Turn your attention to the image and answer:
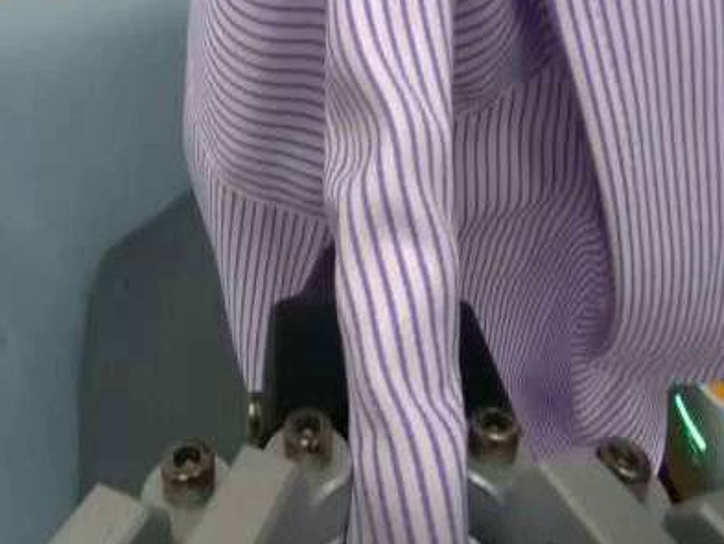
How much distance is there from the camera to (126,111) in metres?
0.761

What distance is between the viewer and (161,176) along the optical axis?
826 millimetres

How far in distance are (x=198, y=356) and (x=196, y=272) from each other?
111 millimetres

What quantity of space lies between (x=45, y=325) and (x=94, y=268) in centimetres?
11.2

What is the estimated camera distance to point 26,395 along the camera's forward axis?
70.9 centimetres

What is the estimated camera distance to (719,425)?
66.1cm

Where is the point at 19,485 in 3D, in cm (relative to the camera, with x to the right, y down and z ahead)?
(-40.1, 18.8, 65.2)

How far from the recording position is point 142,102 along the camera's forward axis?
762 mm

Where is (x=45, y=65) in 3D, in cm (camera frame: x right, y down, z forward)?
(-39.2, -19.2, 70.1)

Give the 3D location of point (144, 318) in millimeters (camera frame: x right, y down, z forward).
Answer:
(-310, 49, 817)

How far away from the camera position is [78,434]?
782 mm

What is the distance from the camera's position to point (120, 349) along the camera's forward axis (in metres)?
0.812

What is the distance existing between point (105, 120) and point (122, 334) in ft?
0.738

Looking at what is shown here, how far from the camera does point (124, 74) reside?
0.735 m

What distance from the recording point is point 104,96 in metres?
0.742

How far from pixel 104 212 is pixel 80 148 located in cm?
9.0
